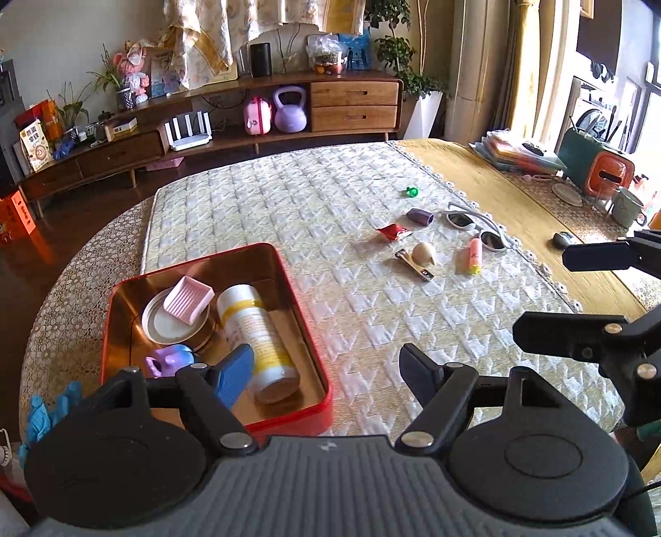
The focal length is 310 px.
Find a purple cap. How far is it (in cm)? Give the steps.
Position in the image: (419, 216)
Edge pixels: (408, 211), (432, 221)
Size in the image = √((432 - 408)² + (221 - 211)²) = 26 px
Physical size ≈ 3.7 cm
Depth = focal length · physical size / size in the image = 310 · 3.7 / 26 = 44.1 cm
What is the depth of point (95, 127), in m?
1.27
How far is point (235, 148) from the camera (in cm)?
177.3
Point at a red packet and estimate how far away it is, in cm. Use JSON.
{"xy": [393, 231], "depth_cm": 38.7}
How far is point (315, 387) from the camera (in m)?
0.25
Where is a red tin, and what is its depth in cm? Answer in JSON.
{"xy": [289, 417], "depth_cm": 18.6}
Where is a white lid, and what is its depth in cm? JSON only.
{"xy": [157, 326], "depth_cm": 27.4}
